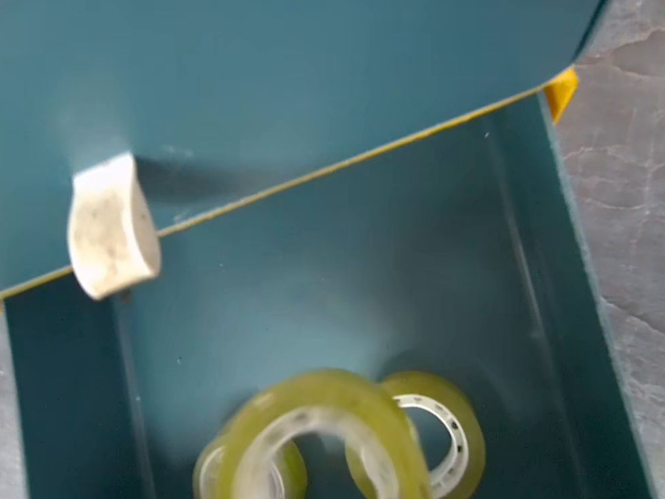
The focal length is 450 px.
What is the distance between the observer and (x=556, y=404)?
0.527 ft

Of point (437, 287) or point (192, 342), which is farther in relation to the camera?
point (192, 342)

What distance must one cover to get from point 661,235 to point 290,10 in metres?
0.159

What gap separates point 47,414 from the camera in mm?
152

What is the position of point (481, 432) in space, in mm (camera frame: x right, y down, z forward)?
(53, 61, 159)

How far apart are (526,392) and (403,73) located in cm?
12.4

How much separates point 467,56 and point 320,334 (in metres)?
0.124

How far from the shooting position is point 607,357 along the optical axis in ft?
0.365

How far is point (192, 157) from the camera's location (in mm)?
92

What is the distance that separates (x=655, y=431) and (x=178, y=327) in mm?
187

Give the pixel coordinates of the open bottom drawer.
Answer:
(562,360)

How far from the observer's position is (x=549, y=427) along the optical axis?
160mm

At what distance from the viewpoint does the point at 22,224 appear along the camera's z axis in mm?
97

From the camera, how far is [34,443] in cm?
14.3

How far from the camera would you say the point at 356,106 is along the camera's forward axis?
9.2 centimetres

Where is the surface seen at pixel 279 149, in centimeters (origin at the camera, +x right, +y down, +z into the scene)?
(-1.2, -1.9, 9.8)

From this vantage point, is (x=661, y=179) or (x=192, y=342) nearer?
(x=661, y=179)

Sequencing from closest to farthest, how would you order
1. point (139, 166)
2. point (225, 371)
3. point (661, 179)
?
point (139, 166)
point (661, 179)
point (225, 371)
